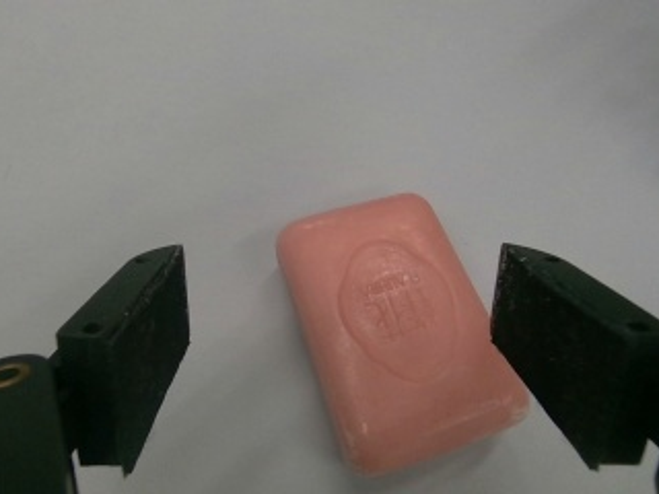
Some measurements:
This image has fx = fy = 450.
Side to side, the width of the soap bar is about 5.1 cm.
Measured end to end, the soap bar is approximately 7.5 cm.
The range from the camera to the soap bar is 11.8 cm.
